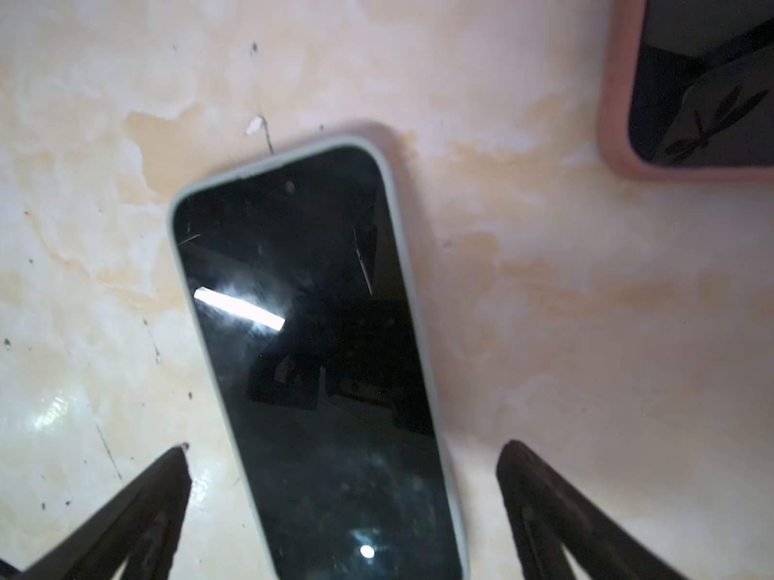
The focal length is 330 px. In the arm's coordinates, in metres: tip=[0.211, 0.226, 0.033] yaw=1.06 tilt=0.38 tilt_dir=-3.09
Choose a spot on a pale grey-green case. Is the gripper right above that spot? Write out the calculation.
Pale grey-green case: pixel (320, 352)
Spot straight below the gripper: (349, 428)
Offset right in the picture ≈ -0.009 m
Offset up in the picture ≈ 0.025 m
Picture right, in the arm's axes = (cos(yaw), sin(yaw)) = (cos(1.06), sin(1.06)) = (0.489, 0.872)
Picture up, in the arm's axes = (-sin(yaw), cos(yaw)) = (-0.872, 0.489)
Move = offset right × picture right + offset up × picture up = -0.009 × (0.489, 0.872) + 0.025 × (-0.872, 0.489) = (-0.026, 0.004) m
New position = tip + move = (0.211, 0.226) + (-0.026, 0.004) = (0.185, 0.230) m
Length of the move = √((-0.026)² + 0.004²) = 0.026 m
Lined up (within 0.02 m)? 0.026 ≥ 0.02, so no
